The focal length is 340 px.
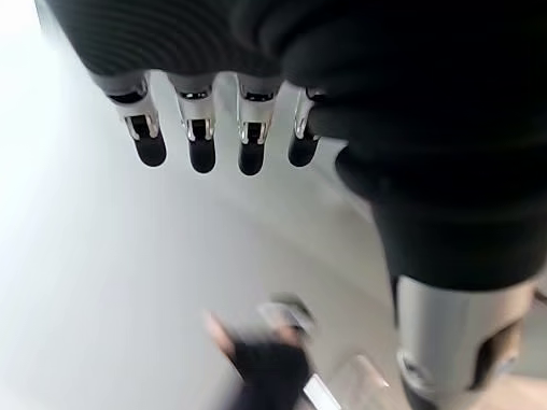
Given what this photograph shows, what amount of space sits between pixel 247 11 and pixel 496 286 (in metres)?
0.09

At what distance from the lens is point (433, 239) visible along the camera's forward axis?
0.08 meters

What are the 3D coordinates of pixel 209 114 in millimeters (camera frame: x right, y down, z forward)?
(-32, -45, 174)

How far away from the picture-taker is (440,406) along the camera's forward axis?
127 millimetres

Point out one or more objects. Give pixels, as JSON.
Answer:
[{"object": "blurred person", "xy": [252, 395]}]

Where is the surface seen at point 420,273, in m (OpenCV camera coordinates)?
(0.039, 0.019, 0.091)

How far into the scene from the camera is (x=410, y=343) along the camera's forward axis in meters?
0.11

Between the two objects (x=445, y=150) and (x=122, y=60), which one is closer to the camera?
(x=445, y=150)

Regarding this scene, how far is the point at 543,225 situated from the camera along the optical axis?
0.07 meters

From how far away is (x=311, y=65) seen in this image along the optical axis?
68mm

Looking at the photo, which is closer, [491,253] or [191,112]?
[491,253]

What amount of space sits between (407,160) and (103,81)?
0.09 meters

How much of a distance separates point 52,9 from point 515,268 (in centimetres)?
12.5

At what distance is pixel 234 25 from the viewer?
0.07m

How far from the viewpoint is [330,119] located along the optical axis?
2.92 inches

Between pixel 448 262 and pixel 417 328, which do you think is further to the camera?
pixel 417 328

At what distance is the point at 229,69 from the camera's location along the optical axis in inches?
3.66

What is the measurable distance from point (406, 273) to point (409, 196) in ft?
0.10
